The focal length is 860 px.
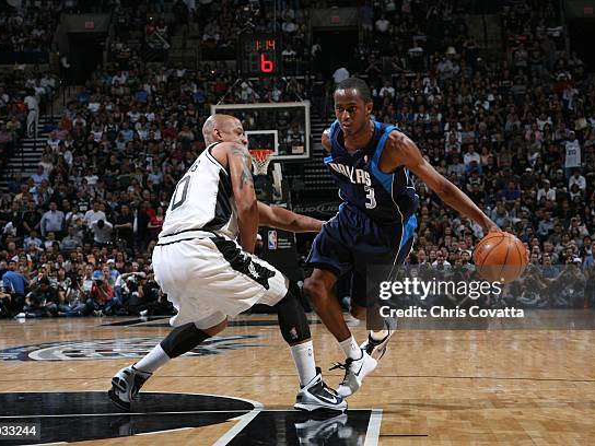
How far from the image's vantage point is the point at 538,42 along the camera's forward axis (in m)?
21.9

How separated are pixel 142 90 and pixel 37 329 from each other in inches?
415

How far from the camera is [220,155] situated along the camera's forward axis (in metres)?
4.83

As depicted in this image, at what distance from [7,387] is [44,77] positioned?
61.3 feet

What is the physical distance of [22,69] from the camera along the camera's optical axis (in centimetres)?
2358

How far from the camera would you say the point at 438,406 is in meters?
5.03

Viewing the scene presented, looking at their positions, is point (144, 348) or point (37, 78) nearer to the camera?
point (144, 348)

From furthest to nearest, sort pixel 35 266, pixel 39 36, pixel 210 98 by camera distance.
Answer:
pixel 39 36 → pixel 210 98 → pixel 35 266

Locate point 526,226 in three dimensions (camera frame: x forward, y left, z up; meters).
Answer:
(14.96, -3.99, -0.07)

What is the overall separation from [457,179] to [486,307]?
5.42 m

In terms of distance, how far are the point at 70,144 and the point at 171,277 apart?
53.3 ft

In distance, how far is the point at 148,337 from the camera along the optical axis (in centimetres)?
1023

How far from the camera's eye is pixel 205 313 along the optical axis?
4.77 metres

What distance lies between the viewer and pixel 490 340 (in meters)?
9.79

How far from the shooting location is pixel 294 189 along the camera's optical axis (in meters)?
17.6

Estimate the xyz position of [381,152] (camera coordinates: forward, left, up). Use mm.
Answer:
(5167, -502, 423)

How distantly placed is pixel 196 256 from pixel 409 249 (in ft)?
5.53

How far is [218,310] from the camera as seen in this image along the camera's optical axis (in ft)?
15.6

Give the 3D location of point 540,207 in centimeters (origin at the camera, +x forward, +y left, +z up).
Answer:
(1613, -456, 30)

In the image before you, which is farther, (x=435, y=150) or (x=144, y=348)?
(x=435, y=150)

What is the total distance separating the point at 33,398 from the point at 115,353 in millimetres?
2834

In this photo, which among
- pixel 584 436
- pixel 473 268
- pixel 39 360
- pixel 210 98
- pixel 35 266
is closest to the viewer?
pixel 584 436
